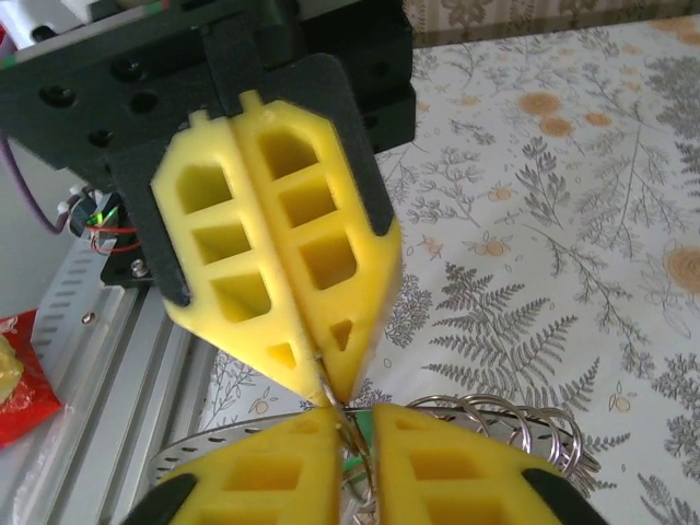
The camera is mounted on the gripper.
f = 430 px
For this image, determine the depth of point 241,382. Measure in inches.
10.6 inches.
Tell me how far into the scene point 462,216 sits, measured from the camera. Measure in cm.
33.4 centimeters.
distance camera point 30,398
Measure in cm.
25.8 centimeters.
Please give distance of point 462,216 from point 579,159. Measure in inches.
4.7 inches.
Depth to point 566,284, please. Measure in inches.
11.1 inches.
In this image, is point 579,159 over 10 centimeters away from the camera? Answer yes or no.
Yes.
